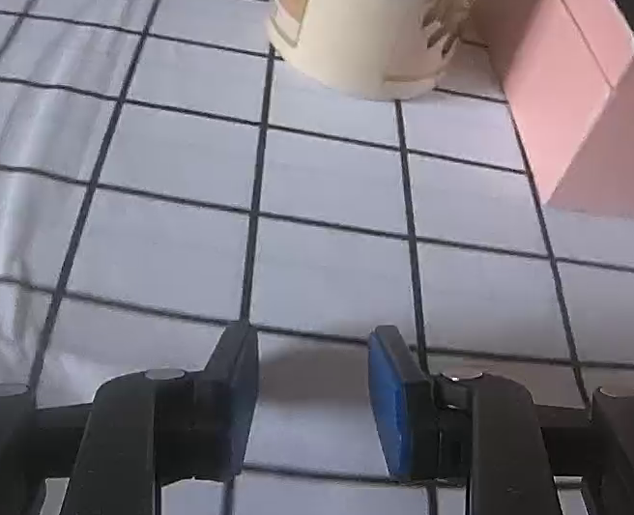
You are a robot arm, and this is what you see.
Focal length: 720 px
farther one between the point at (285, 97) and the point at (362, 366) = The point at (285, 97).
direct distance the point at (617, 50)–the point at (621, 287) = 86 millimetres.
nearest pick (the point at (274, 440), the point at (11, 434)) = The point at (11, 434).
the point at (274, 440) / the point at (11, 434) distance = 110 millimetres.
